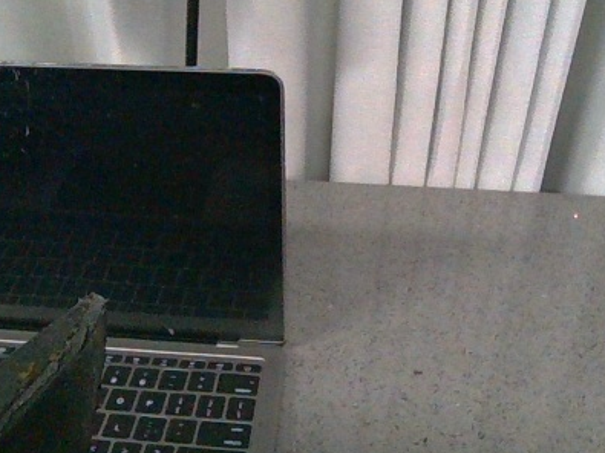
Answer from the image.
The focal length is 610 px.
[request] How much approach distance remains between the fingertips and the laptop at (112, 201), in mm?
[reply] 229 mm ahead.
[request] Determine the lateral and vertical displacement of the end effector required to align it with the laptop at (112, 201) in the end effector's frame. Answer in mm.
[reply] Move the gripper 119 mm to the left and 123 mm down.
